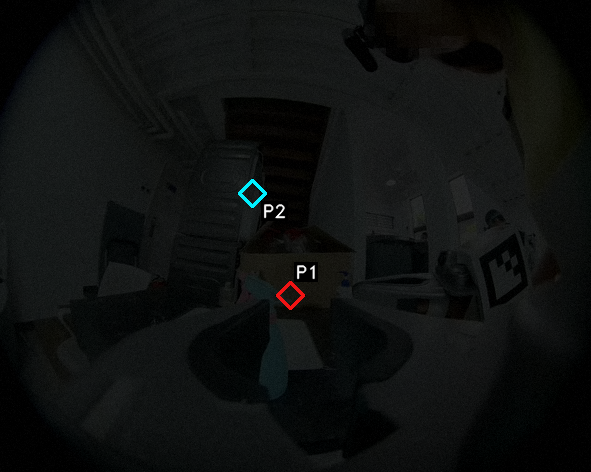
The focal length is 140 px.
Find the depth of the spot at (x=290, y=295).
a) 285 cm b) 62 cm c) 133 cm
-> b
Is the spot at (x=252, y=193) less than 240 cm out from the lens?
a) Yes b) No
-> a
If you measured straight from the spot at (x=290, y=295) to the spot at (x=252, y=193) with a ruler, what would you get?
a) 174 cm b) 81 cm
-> b
